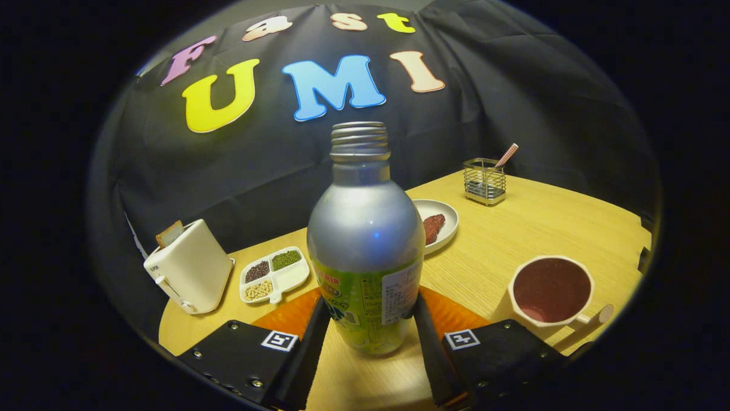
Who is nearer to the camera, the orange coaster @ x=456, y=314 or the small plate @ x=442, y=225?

The orange coaster

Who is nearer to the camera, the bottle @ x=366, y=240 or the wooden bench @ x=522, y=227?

The bottle

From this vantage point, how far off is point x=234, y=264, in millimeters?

392 mm

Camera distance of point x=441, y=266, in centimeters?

24.7 cm

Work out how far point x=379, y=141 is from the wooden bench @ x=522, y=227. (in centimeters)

32.9 cm

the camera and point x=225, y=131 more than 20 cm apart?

Yes

